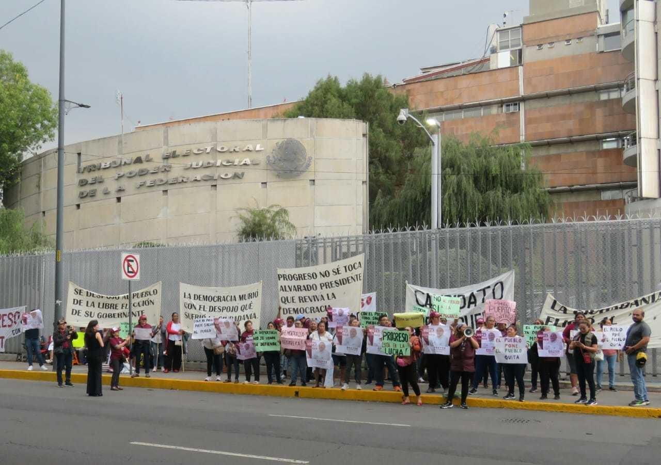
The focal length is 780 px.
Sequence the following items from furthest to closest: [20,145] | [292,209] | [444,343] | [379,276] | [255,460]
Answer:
[20,145], [292,209], [379,276], [444,343], [255,460]

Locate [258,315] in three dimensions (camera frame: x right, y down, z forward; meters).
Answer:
(-1.85, 2.12, 19.98)

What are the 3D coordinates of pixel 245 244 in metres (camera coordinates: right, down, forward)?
(-2.35, 0.33, 21.58)

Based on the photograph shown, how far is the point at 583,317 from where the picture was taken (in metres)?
14.6

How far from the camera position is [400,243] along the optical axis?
18672mm

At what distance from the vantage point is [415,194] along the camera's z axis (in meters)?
39.6

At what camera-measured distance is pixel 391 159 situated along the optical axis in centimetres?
4872

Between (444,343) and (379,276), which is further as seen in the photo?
(379,276)

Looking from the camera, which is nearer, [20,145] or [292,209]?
[292,209]

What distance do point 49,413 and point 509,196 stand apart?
28.2 metres

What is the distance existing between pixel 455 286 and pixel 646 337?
16.1 ft

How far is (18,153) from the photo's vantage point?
163 ft

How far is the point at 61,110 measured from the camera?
73.1ft

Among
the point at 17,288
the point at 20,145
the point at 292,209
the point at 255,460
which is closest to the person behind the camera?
the point at 255,460

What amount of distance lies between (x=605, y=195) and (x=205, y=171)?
94.2 ft

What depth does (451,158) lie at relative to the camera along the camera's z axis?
39.0 meters

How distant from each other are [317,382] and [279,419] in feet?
14.2

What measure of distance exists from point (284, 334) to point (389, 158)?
106ft

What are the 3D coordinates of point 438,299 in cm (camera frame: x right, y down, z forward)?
(237, 147, 1716)

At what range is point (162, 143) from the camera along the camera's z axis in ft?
140

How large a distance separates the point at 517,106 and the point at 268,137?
77.3ft

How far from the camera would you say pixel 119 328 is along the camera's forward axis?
855 inches

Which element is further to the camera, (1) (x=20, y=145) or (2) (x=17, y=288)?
(1) (x=20, y=145)
